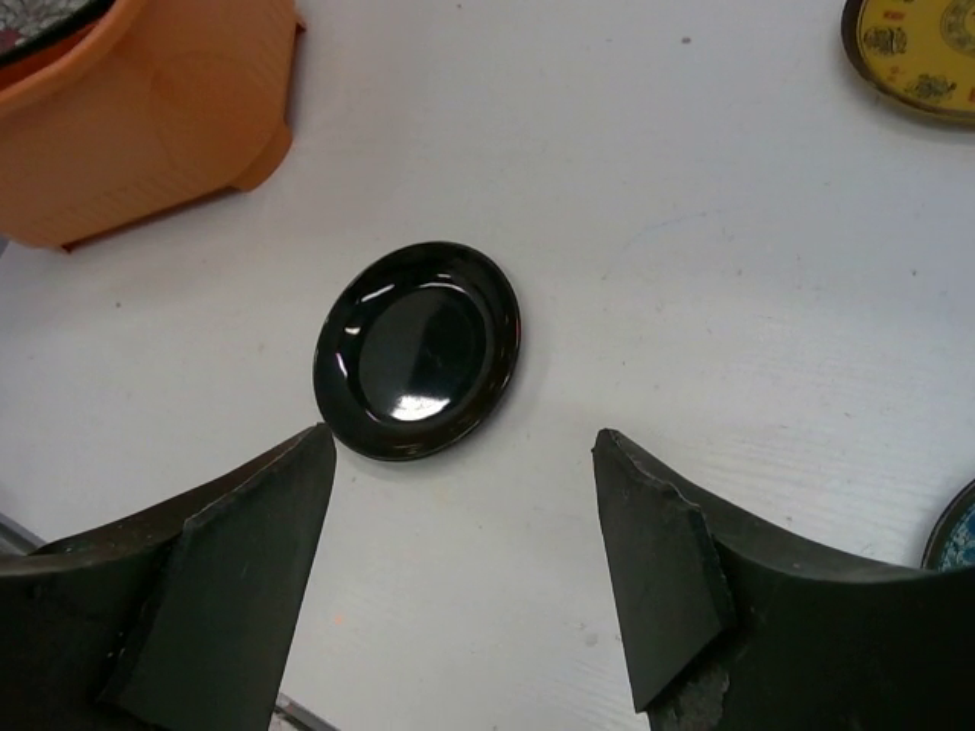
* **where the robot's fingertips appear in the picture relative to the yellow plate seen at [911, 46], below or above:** Below.
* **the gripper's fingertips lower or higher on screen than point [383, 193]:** Lower.
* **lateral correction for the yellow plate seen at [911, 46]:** Right by 240 millimeters.
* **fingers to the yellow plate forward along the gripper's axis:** 269 millimeters.
